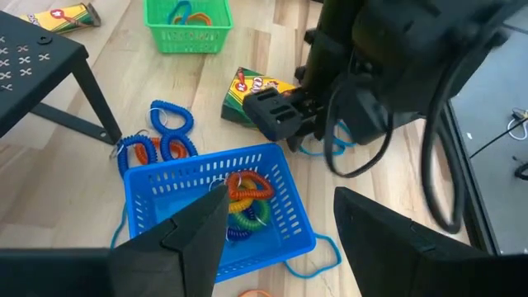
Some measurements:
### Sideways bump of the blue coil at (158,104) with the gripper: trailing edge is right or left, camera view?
right

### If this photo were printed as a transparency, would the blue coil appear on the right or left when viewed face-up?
left

